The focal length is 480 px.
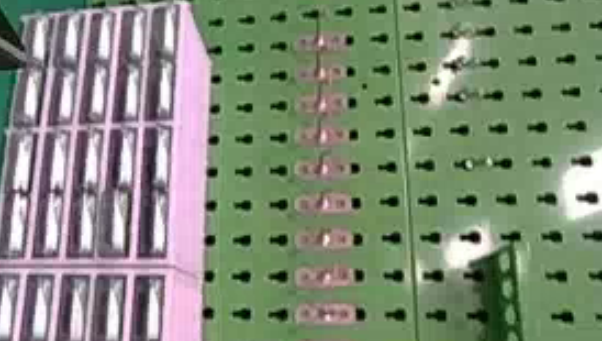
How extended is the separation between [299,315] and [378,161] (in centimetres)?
23.7

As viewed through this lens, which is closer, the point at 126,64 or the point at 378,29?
the point at 126,64

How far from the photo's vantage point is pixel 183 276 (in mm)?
531

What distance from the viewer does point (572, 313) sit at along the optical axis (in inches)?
24.08

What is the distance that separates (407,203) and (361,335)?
18.6cm

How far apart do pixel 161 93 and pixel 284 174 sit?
0.758ft

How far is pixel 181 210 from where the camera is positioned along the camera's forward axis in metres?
0.539

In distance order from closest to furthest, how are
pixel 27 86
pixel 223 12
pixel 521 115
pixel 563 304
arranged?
1. pixel 27 86
2. pixel 563 304
3. pixel 521 115
4. pixel 223 12

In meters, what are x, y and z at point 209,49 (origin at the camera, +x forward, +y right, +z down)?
(0.750, -0.145, -0.189)

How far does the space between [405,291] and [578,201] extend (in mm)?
256

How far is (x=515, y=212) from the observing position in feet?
2.142

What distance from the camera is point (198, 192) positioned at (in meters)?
0.624

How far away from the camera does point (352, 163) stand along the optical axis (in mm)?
681

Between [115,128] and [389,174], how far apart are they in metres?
0.366

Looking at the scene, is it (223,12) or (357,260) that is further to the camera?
(223,12)

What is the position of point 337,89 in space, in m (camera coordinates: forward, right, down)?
(0.717, 0.050, -0.117)

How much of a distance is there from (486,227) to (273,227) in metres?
0.278

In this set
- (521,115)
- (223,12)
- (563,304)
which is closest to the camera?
(563,304)

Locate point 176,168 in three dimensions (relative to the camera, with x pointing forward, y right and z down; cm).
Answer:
(52.7, -14.1, -0.3)

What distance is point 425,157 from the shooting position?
26.78 inches

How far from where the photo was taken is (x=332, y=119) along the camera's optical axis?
2.302 feet

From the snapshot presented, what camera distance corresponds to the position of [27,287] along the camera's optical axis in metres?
0.479
